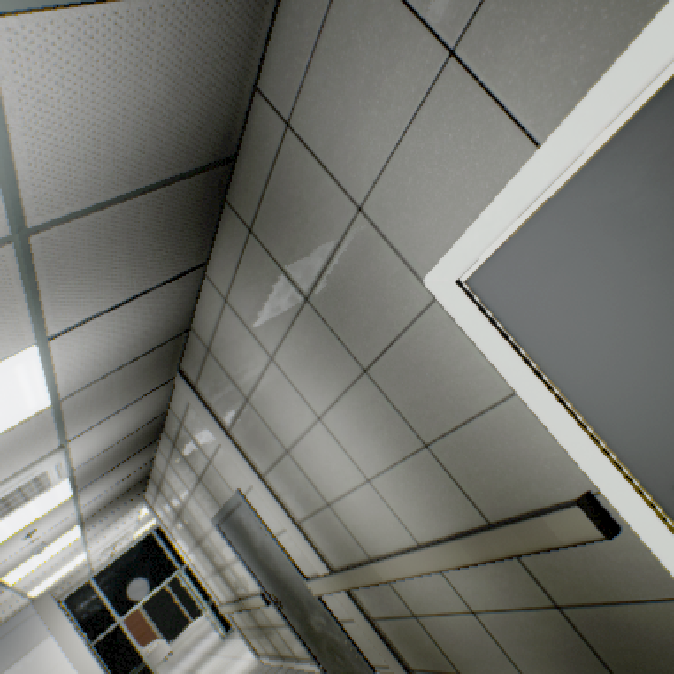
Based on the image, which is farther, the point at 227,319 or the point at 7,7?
the point at 227,319

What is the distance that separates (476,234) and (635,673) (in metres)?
2.16

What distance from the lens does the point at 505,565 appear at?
2912 millimetres

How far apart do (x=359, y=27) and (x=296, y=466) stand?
10.7 ft

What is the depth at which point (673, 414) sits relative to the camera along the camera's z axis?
1680mm

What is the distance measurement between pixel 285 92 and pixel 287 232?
0.72m

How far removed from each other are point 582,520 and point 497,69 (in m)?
1.72

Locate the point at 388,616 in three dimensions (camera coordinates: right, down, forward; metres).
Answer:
(0.43, 2.12, 4.56)

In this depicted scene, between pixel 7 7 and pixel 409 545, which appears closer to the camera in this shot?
pixel 7 7

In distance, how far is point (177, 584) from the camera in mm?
27689

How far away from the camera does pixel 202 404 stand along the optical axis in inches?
204

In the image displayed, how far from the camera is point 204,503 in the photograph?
727 cm

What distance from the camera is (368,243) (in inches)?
94.2

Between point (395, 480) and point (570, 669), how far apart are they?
130cm

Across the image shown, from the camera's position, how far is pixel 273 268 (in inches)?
123

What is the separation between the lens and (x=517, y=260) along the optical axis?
5.99ft

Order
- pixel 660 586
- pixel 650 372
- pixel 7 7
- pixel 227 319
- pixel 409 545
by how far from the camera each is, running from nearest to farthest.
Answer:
pixel 7 7, pixel 650 372, pixel 660 586, pixel 409 545, pixel 227 319

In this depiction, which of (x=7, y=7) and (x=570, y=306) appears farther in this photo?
(x=570, y=306)

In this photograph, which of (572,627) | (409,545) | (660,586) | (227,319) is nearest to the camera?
(660,586)

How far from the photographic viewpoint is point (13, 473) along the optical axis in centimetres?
467

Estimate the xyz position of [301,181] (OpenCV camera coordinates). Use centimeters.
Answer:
(-15, -71, 252)

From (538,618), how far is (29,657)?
1146 cm

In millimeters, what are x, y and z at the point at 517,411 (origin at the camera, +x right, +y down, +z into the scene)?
(734, 293, 2239)
